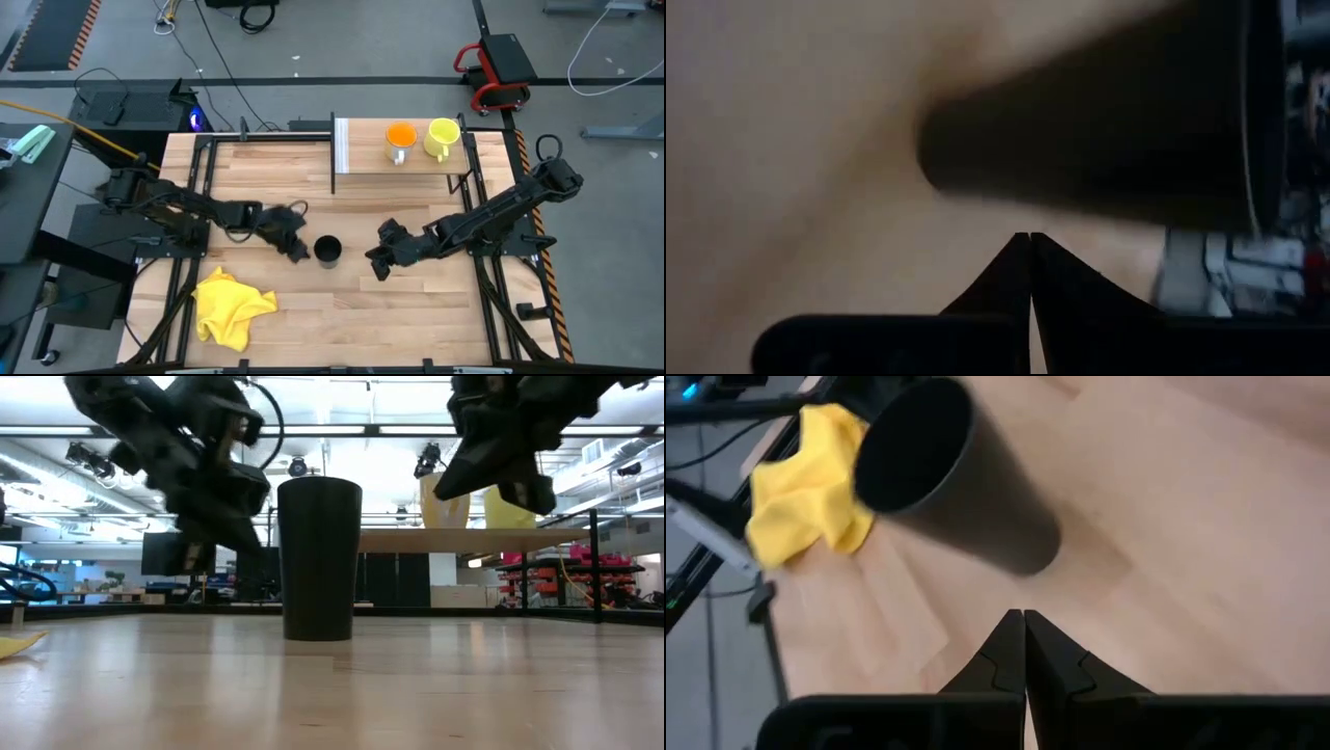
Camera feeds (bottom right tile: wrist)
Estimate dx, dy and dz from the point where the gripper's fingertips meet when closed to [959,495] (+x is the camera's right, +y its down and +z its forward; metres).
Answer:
(-0.026, -0.049, 0.038)

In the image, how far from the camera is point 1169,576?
206mm

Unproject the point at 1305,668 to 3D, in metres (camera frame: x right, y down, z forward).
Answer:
(0.152, 0.050, 0.163)

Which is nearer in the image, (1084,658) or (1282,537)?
(1084,658)

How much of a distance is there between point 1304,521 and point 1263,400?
0.085 meters

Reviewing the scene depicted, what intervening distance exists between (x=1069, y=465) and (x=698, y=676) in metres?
3.022

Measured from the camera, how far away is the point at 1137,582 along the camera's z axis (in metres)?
0.215

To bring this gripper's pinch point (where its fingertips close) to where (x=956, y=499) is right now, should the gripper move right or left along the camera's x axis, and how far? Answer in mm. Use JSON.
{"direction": "left", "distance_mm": 28}

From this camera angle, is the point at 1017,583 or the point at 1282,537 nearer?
the point at 1282,537

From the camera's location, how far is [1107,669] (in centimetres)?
6.8

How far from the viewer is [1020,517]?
7.64 inches

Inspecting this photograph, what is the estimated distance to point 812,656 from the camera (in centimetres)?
35.9

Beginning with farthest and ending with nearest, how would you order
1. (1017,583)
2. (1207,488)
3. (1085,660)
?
(1017,583)
(1207,488)
(1085,660)

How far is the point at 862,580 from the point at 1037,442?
22.4 centimetres

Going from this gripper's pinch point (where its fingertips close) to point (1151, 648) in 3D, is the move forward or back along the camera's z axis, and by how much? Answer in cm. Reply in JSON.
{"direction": "forward", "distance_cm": 9.0}

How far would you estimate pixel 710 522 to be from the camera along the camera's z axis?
0.484 metres

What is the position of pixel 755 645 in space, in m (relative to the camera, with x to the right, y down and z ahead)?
(-0.310, 0.103, 0.428)

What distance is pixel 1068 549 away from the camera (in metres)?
0.245

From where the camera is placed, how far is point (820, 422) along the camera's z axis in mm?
415

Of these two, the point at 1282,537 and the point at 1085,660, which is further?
the point at 1282,537

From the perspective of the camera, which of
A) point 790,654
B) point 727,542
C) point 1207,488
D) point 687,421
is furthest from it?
point 727,542

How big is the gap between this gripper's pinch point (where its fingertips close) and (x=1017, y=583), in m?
0.149

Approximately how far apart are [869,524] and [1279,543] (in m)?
0.351

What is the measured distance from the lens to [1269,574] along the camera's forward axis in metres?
0.181

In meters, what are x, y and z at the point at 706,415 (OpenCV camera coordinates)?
(-0.368, -0.191, 0.424)

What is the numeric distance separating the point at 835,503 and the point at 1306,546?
393mm

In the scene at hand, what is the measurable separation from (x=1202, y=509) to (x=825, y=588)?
1.231 feet
